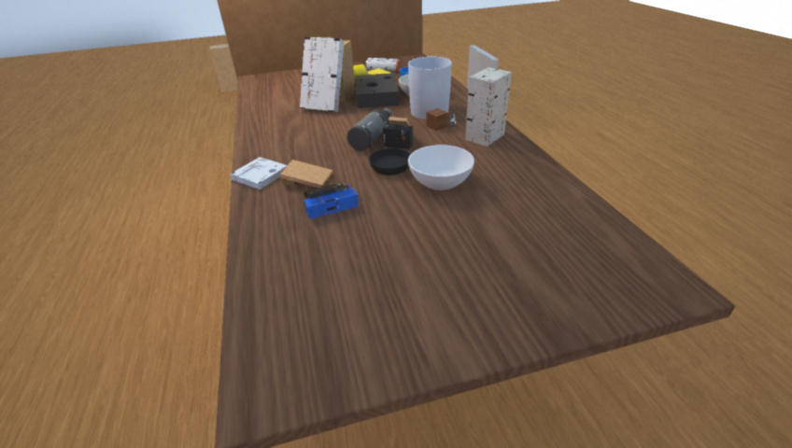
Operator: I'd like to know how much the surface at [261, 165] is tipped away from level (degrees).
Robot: 6
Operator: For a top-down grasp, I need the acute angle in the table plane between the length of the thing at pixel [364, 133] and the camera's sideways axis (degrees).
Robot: 67
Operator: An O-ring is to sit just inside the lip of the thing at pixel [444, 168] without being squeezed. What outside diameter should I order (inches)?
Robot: 5.9
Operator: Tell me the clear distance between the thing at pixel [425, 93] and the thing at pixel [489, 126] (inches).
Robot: 5.6
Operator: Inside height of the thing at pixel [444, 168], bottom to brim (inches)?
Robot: 2.0
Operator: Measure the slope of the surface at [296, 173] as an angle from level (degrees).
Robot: 11
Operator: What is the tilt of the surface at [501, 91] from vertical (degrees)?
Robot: 0
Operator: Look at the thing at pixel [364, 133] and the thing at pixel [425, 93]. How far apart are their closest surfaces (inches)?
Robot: 3.4
